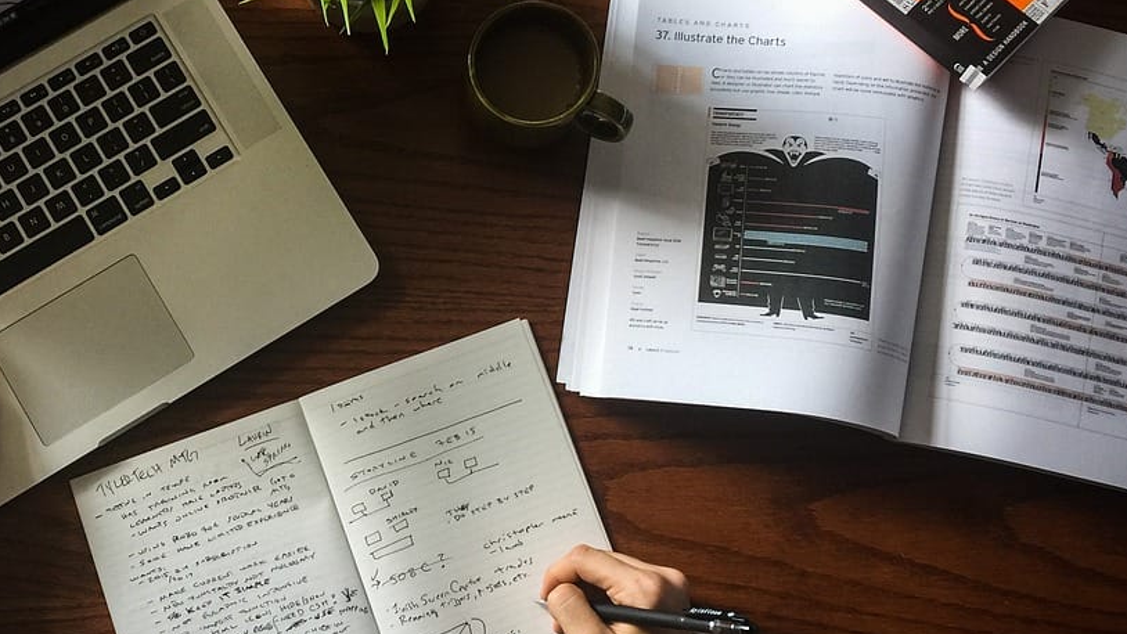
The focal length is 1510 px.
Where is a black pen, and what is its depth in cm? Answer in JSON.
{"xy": [680, 620], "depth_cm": 83.3}
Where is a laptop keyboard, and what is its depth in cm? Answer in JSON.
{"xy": [10, 187], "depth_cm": 87.6}
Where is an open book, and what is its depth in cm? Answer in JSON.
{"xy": [342, 569], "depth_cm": 88.0}
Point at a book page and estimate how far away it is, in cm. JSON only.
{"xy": [753, 201], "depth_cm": 89.2}
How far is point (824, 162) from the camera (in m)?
0.892
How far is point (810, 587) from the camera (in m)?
0.883
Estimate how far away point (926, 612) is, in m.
0.884
